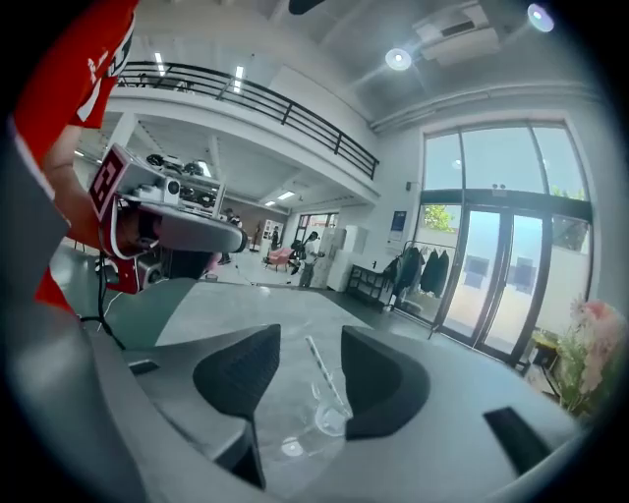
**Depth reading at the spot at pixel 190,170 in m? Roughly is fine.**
1.7 metres

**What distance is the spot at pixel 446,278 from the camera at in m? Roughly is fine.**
2.2 metres

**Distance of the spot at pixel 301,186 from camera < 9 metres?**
yes

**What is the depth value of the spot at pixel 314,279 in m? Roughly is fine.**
4.0 metres

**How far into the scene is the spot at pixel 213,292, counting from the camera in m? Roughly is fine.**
0.5 metres

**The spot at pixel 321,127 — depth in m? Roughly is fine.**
2.7 metres

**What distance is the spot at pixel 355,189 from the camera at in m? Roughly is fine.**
3.2 metres

